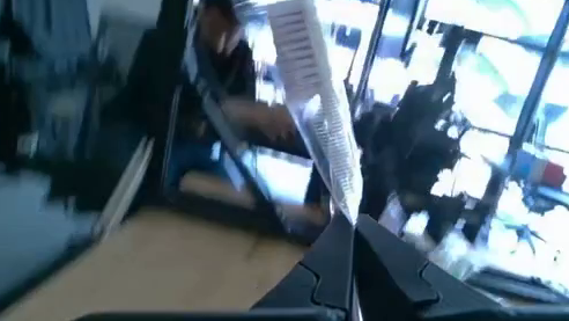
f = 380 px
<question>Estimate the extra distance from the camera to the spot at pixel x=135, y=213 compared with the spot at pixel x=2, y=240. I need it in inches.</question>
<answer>4.7</answer>
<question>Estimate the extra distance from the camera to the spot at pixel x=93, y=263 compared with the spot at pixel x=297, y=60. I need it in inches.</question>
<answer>14.2</answer>
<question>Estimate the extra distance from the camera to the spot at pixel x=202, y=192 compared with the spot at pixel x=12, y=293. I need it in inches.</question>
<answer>10.2</answer>
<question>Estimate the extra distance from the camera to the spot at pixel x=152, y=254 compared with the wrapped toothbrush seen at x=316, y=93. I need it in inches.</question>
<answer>15.7</answer>
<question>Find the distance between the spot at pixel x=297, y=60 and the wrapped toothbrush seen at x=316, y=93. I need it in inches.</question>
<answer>0.4</answer>
